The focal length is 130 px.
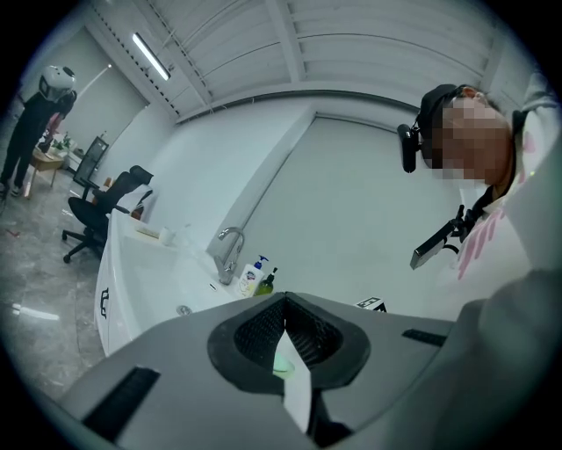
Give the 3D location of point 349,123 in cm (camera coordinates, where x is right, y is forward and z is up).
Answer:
(69.6, 108.1, 105.2)

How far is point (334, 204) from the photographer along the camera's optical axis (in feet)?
2.694

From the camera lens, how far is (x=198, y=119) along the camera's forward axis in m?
2.021

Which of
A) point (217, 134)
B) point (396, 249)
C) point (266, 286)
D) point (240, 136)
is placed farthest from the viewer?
point (217, 134)

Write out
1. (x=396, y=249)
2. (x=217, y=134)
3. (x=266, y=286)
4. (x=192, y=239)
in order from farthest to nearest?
(x=217, y=134) → (x=192, y=239) → (x=396, y=249) → (x=266, y=286)

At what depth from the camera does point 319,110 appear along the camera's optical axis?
116.5 centimetres

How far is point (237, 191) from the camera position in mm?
831

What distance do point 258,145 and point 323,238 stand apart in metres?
0.865

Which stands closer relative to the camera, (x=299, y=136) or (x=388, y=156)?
(x=388, y=156)

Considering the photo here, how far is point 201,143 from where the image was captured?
135.0cm

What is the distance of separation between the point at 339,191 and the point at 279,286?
721 mm

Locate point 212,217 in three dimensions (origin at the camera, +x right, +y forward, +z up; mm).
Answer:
(-442, 808, 54)

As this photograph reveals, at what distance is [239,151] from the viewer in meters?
1.010

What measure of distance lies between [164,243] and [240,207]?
1.614 ft

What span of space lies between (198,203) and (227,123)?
1.215m

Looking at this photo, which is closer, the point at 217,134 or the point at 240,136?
the point at 240,136

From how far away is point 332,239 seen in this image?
74.7 centimetres

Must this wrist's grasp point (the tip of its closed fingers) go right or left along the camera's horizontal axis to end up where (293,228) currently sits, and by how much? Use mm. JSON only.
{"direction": "right", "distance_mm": 71}

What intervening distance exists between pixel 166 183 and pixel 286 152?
1.434 metres

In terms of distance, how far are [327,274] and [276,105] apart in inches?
70.96

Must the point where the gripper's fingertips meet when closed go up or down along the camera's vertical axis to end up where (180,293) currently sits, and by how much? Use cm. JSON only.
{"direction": "down", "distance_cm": 23.3}

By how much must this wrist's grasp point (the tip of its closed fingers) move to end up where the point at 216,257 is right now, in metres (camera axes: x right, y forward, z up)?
(-0.269, 0.390, -0.077)

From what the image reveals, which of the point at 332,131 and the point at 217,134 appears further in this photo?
the point at 217,134

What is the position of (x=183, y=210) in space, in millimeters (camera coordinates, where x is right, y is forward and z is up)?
(-801, 943, 125)

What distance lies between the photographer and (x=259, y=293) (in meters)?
0.477

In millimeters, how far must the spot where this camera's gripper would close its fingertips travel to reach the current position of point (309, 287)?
658

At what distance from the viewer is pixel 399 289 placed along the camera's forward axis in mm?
545
